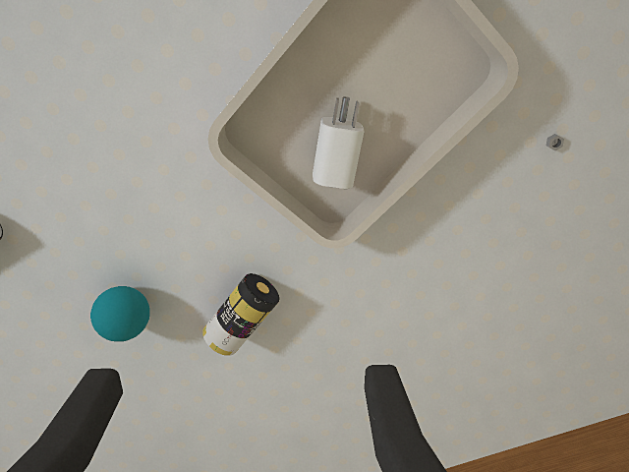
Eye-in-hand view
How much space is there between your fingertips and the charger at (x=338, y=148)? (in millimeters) 199 mm
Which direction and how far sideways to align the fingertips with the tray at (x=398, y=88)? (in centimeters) right 8.0 cm
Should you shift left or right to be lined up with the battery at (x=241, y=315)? left
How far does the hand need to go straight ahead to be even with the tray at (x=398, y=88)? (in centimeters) 22.6 cm
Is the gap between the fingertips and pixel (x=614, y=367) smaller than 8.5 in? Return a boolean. false
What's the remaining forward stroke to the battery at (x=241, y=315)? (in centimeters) 19.8 cm
